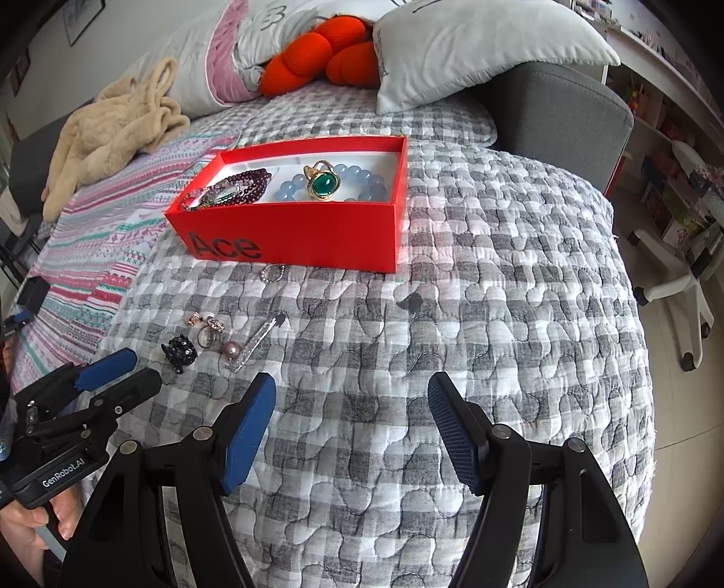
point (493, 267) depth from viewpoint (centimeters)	17.6
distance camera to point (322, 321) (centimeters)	17.1
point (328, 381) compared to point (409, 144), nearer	point (328, 381)
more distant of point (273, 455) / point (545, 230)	point (545, 230)
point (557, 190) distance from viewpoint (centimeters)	21.4
